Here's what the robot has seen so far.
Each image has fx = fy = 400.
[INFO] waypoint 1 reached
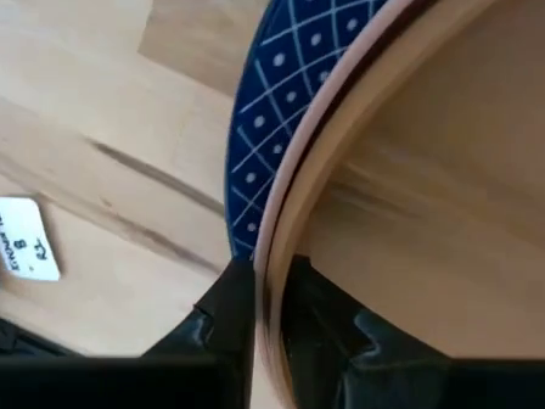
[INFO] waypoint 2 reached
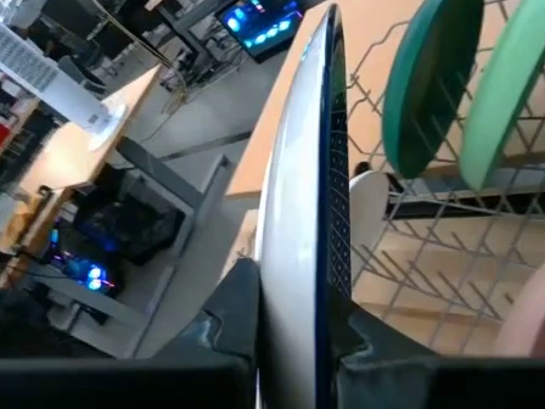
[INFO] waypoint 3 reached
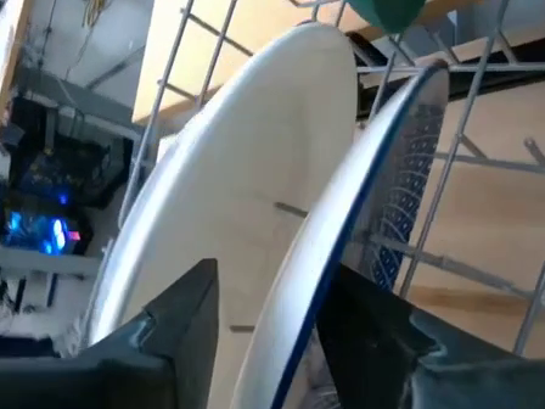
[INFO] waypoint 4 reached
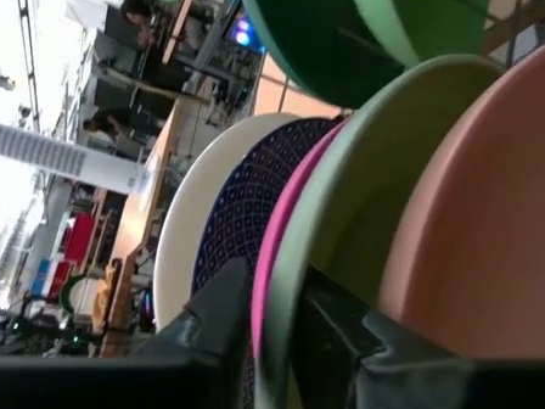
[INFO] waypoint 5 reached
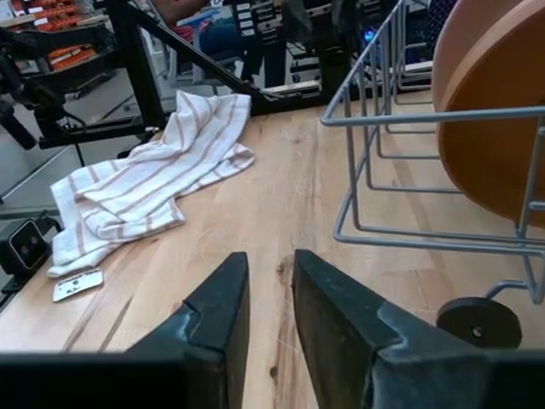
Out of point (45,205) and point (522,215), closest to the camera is point (522,215).
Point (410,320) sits 3 in from the camera.
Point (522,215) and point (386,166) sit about 9 in from each other.
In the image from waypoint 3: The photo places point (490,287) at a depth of 11 in.
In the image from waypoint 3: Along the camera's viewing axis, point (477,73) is 11 in out.
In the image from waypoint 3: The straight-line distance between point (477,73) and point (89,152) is 79 in.
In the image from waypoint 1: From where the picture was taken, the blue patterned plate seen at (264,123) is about 3 in away.
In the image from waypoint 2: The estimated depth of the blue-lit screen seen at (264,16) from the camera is 111 in.
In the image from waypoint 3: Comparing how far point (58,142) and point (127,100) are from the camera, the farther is point (127,100).
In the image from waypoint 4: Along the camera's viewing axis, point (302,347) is 3 in out.
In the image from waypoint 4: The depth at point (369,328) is 3 in.
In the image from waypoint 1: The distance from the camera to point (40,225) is 7 in.
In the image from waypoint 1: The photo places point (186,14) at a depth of 6 in.
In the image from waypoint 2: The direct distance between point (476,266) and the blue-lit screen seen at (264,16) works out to 107 in.
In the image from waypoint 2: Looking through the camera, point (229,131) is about 108 in away.
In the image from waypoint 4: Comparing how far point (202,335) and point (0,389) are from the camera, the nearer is point (0,389).
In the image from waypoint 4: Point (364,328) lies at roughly 3 in from the camera.
